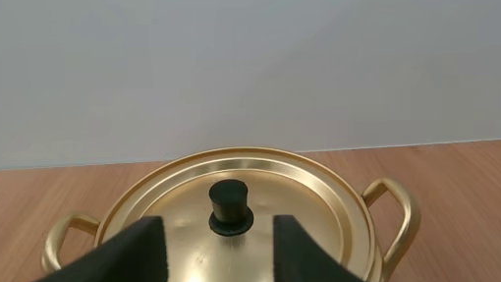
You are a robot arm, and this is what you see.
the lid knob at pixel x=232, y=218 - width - 2.0 centimetres
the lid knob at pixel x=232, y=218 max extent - 3.2 centimetres
